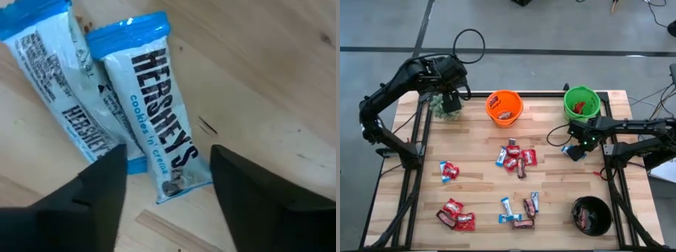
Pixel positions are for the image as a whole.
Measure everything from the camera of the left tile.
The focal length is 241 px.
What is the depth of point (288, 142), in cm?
11.6
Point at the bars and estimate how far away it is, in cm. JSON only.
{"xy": [131, 112], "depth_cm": 9.6}
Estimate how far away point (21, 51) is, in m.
0.094
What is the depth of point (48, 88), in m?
0.100
